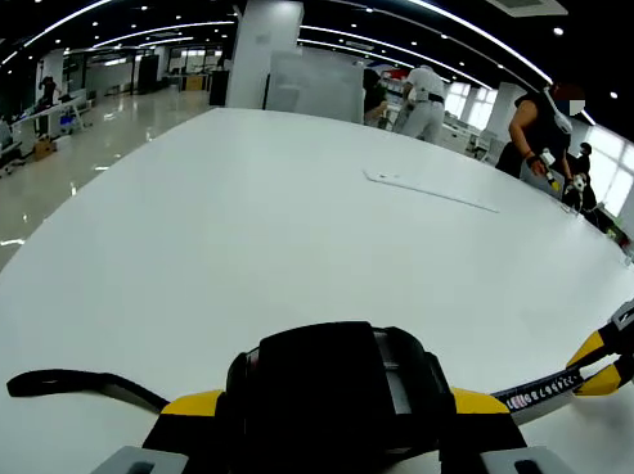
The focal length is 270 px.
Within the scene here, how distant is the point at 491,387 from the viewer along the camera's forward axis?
15.0 cm

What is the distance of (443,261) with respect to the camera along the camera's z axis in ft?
0.927

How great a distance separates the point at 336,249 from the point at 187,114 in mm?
4592

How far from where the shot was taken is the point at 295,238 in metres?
0.268

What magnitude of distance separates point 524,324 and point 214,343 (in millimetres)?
292

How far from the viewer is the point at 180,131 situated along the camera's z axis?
562 mm

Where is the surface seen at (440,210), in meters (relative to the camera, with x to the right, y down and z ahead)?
(0.199, -0.048, 0.410)

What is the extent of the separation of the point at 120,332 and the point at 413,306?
23.1 centimetres

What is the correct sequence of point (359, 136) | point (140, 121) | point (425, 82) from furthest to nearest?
point (140, 121)
point (425, 82)
point (359, 136)

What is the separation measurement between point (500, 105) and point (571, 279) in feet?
20.669

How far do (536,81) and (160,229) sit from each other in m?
6.289

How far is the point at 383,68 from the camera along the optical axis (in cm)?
551.5

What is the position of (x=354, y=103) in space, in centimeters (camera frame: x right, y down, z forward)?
(14.9, -59.7, 109.7)

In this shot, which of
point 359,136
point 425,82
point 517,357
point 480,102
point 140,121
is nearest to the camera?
point 517,357

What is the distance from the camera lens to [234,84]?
144.67 inches

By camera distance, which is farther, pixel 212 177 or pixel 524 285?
pixel 212 177

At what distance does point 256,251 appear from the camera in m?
0.241

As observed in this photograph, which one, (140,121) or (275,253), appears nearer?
(275,253)

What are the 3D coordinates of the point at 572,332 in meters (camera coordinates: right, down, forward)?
(0.319, 0.110, 0.211)

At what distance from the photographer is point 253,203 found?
1.028 feet

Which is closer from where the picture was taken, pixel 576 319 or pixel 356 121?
pixel 576 319

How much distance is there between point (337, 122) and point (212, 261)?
845mm

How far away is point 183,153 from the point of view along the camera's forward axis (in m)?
0.434
